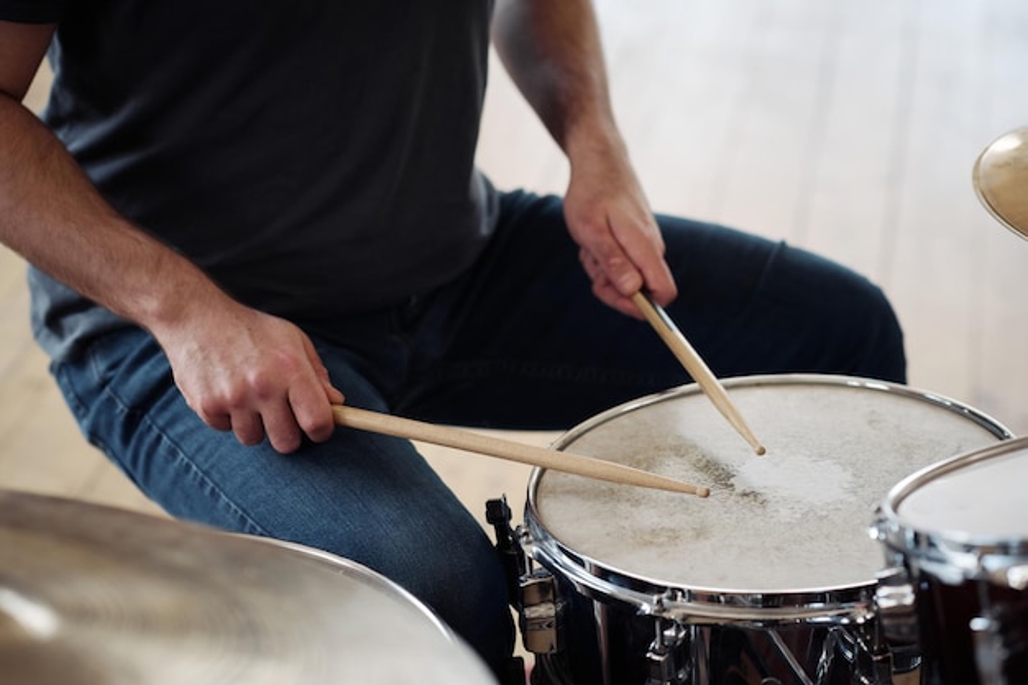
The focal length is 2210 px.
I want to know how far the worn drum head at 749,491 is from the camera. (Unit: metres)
1.637 metres

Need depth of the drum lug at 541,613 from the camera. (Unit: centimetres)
161.5 centimetres

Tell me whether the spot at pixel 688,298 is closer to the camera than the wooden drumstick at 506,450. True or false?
false

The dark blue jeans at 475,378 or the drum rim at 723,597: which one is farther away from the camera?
the dark blue jeans

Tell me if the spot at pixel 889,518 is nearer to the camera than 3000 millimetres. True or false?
true

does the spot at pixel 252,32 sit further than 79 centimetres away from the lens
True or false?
true

